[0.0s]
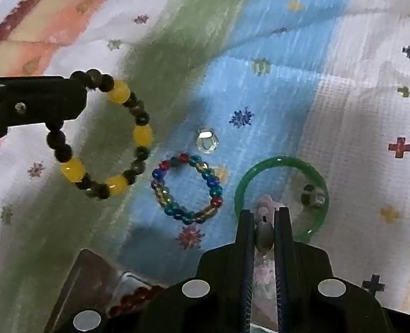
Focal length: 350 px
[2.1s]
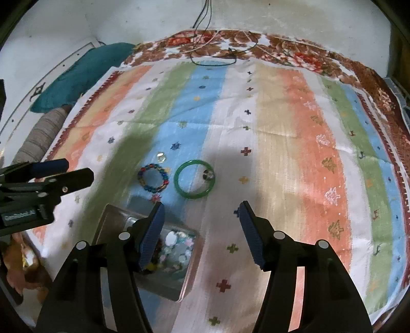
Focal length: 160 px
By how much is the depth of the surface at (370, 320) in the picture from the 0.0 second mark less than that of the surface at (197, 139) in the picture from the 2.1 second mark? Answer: 25.4 centimetres.
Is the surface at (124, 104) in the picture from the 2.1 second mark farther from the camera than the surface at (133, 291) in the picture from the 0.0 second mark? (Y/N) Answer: Y.
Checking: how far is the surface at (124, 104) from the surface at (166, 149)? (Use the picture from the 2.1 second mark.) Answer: ~27.5 centimetres.
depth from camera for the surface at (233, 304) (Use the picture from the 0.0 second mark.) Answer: ~7.9 centimetres.
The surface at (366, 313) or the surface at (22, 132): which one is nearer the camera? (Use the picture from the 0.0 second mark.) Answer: The surface at (366, 313).
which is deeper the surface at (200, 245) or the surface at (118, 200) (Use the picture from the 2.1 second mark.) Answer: The surface at (118, 200).
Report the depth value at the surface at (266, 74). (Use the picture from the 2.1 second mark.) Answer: ~44.6 centimetres.
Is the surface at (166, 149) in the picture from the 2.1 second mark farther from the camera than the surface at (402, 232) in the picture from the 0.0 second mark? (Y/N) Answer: Y.
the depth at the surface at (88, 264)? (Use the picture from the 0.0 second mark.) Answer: ~21.6 centimetres.
